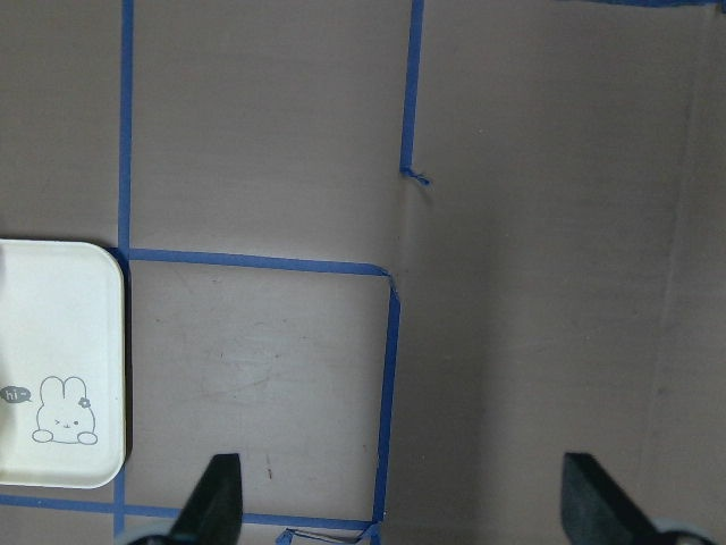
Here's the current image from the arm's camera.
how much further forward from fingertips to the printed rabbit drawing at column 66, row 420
30.6 cm.
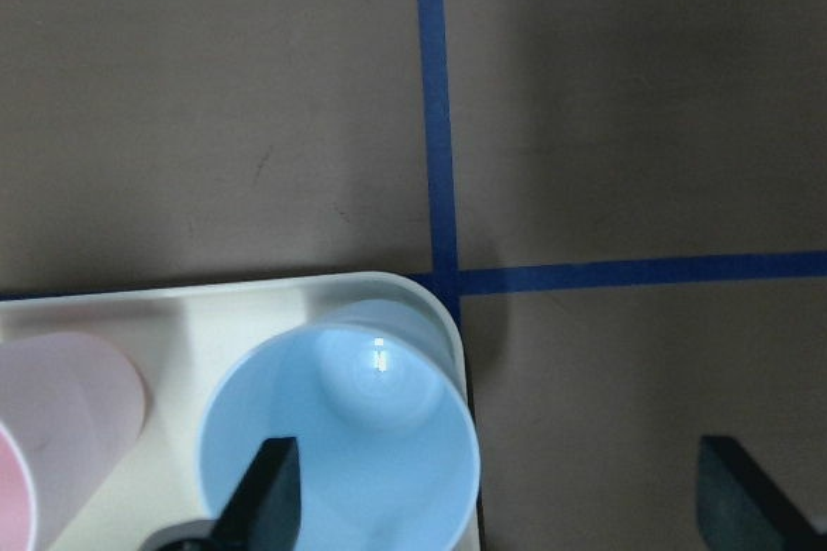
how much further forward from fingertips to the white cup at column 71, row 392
5.0 cm.
